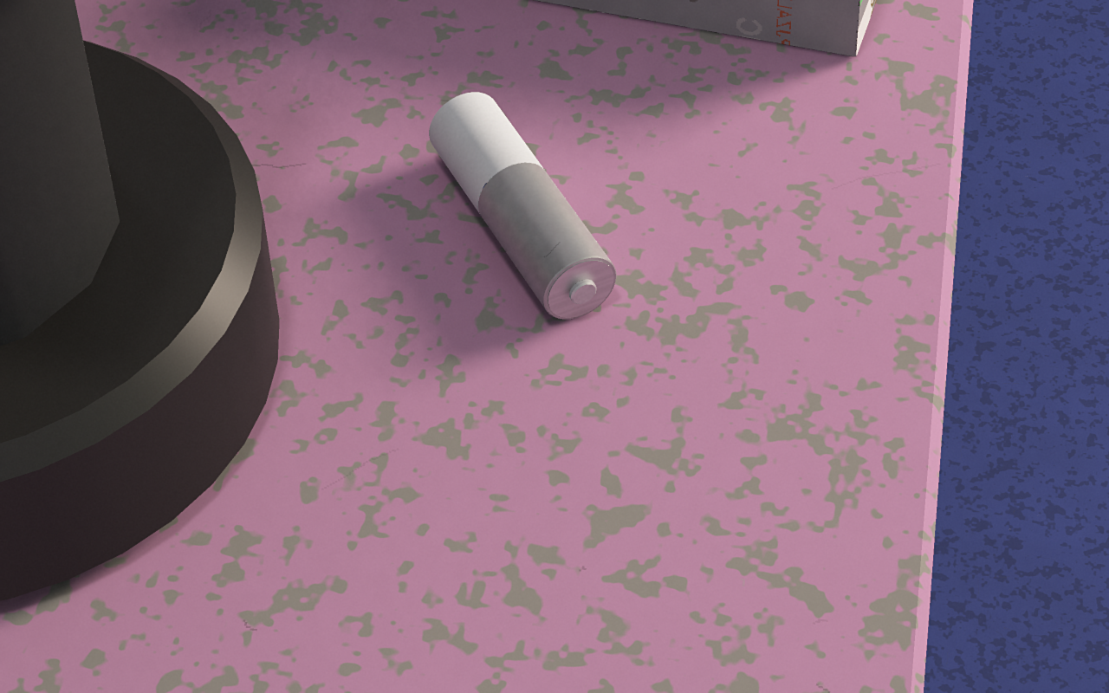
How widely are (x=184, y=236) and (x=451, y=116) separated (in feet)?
0.232

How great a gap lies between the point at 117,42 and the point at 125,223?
0.320 feet

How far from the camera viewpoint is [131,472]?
1.355 ft

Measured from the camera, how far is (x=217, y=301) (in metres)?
0.420

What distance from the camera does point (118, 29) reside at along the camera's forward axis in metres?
0.522

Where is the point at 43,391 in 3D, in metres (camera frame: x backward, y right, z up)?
(-0.406, -0.080, -0.007)

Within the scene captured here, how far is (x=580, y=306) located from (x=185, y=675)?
9.9 centimetres

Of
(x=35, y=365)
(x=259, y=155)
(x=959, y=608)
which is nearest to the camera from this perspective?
(x=35, y=365)

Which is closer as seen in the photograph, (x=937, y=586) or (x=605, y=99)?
(x=605, y=99)

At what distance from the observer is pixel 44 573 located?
0.416 meters

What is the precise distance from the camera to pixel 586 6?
52.0 centimetres

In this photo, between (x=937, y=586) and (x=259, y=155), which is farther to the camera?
(x=937, y=586)

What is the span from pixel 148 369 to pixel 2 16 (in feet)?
0.206

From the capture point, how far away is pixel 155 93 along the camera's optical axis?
45.4cm

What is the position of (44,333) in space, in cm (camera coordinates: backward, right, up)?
(-41.4, -8.1, 0.2)

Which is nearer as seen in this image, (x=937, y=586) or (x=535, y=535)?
(x=535, y=535)

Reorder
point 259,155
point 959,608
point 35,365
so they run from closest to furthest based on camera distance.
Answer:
1. point 35,365
2. point 259,155
3. point 959,608

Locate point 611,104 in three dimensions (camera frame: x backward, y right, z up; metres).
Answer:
(-0.502, 0.011, 0.047)

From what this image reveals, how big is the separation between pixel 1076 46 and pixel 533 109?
1388 mm

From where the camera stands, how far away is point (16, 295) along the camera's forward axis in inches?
16.05

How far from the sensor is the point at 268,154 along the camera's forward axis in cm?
49.5

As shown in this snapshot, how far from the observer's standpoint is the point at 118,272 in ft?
1.389

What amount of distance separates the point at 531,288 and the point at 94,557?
9.2 centimetres
